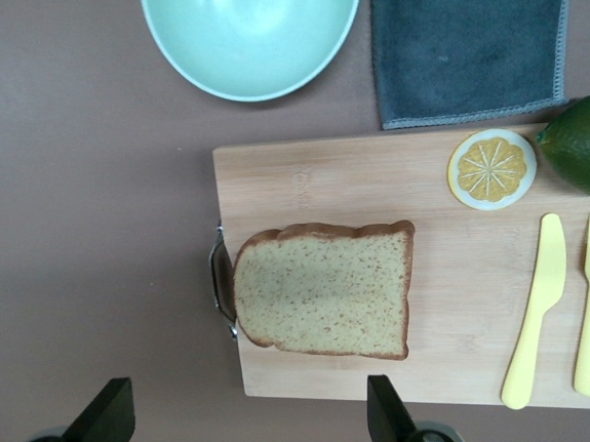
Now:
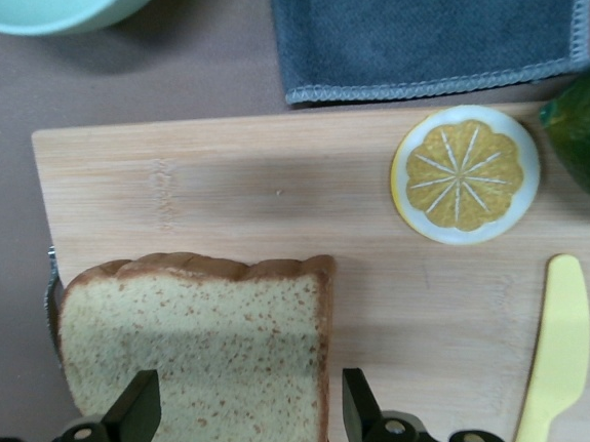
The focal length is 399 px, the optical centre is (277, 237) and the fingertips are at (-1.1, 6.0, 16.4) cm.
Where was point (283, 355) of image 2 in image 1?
[383, 281]
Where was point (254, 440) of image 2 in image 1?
[361, 338]
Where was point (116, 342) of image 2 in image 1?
[273, 281]
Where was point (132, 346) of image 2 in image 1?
[284, 283]
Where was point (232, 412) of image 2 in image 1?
[347, 321]
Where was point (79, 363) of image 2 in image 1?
[245, 297]
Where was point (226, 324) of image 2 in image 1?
[347, 265]
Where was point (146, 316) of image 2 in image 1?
[295, 263]
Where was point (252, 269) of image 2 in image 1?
[363, 230]
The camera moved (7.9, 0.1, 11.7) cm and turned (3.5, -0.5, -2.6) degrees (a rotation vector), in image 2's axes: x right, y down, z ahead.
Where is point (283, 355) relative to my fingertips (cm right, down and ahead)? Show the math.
In image 1: (383, 281)
Lens distortion: small
Corrected for the turn = (383, 281) rotated by (-3.5, 0.5, 2.6) degrees = (385, 311)
Shift in x = 385 - 283 = 102 px
Pixels from centre = 385 - 277 = 108 px
Depth = (focal length * move right - pixels from centre * move ahead) / shift = (399 * 7.9 - 108 * 11.7) / 102 = (3152.1 - 1263.6) / 102 = 1888.5 / 102 = 18.5 cm
Right of the camera = (x - centre x) * depth / focal length = (283 - 277) * 18.5 / 399 = 0.3 cm
Down from the camera = (y - centre y) * depth / focal length = (355 - 237) * 18.5 / 399 = 5.5 cm
Offset = (right, down, depth) - fingertips = (0.3, 5.5, 18.5) - (-1.1, 6.0, 16.4) = (1.4, -0.5, 2.1) cm
Between the fingers? no
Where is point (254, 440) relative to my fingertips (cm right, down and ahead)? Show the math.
In image 1: (361, 338)
Lens distortion: small
Corrected for the turn = (361, 338) rotated by (-3.5, 0.5, 2.6) degrees = (361, 368)
Shift in x = 361 - 254 = 107 px
Pixels from centre = 361 - 277 = 84 px
Depth = (focal length * move right - pixels from centre * move ahead) / shift = (399 * 7.9 - 84 * 11.7) / 107 = (3152.1 - 982.8) / 107 = 2169.3 / 107 = 20.3 cm
Right of the camera = (x - centre x) * depth / focal length = (254 - 277) * 20.3 / 399 = -1.2 cm
Down from the camera = (y - centre y) * depth / focal length = (440 - 237) * 20.3 / 399 = 10.3 cm
Offset = (right, down, depth) - fingertips = (-1.2, 10.3, 20.3) - (-1.1, 6.0, 16.4) = (-0.1, 4.3, 3.9) cm
Between the fingers? no
